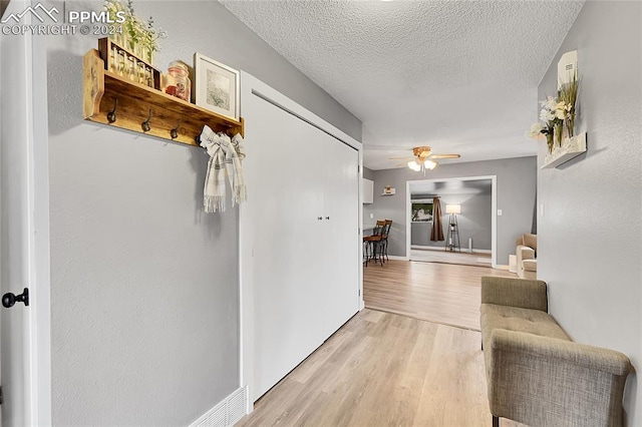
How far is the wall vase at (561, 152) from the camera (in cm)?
155.6
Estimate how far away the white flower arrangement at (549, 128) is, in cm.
172.6
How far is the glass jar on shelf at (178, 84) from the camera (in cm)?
121.5
